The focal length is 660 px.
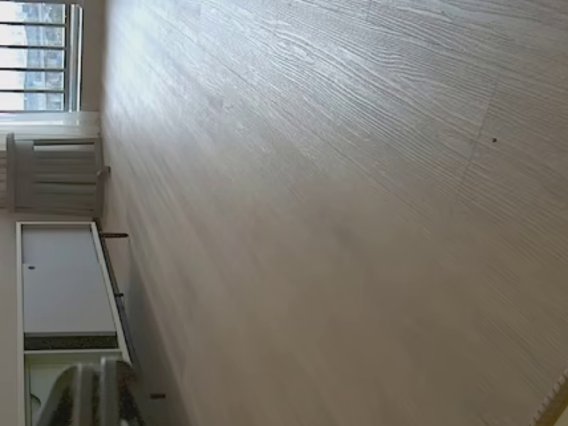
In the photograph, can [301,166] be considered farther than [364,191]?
Yes

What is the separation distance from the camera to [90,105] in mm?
3749

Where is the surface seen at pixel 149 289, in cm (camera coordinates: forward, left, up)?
(252.3, 51.1, -29.8)

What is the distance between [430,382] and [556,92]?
1.207 feet

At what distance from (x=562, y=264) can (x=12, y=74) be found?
3563 millimetres

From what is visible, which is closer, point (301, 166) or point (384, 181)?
point (384, 181)

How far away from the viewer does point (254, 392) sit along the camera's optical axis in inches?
57.06

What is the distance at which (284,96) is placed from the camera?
4.225 ft

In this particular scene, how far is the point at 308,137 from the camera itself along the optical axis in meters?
1.199

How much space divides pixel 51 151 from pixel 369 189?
2.852 m

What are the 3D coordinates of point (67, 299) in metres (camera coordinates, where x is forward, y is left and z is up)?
(2.179, 0.737, -0.297)

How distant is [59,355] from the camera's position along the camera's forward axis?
1.933 m

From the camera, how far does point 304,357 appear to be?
1.210 m

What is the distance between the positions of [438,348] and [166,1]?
1692 mm

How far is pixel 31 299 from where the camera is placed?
2135mm

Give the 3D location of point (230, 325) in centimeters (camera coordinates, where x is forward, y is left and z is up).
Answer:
(160.8, 12.6, -27.4)

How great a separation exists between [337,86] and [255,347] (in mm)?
613

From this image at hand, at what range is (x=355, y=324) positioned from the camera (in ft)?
3.429

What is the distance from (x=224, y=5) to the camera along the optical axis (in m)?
1.628

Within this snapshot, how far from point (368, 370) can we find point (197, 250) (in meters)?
0.954
